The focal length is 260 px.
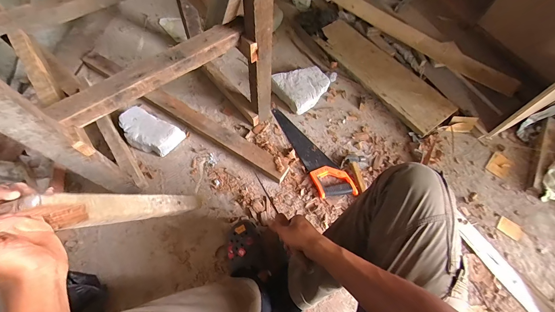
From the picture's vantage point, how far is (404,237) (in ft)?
1.49

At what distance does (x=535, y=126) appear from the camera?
99.5 centimetres

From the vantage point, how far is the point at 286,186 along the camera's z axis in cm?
89.0

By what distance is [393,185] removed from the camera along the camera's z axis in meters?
0.49

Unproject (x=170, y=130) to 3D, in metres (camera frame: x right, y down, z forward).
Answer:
(-0.368, -0.088, 0.905)

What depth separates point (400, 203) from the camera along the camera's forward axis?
0.47m

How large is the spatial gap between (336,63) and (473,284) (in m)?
0.90

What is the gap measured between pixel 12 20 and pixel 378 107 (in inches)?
44.95

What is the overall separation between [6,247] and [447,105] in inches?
46.34

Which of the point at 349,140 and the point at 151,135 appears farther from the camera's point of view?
the point at 349,140

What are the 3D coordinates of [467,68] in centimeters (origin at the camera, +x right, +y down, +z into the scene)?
(73.3, -33.9, 102.0)

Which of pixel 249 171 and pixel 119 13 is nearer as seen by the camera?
pixel 249 171

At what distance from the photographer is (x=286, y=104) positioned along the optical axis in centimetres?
102.7

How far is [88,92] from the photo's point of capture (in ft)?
1.93

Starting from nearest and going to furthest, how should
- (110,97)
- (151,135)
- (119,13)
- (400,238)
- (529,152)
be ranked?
(400,238)
(110,97)
(151,135)
(529,152)
(119,13)

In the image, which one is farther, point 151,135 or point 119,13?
point 119,13

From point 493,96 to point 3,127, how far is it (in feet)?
4.83

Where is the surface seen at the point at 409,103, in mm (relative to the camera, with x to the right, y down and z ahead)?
(487, -195, 978)

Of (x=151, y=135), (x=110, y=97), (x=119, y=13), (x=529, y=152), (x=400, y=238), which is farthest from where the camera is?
(x=119, y=13)

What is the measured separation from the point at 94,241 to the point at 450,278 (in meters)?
0.91

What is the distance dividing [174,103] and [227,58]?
13.56 inches

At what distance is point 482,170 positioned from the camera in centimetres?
95.0

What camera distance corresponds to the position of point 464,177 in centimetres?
93.0
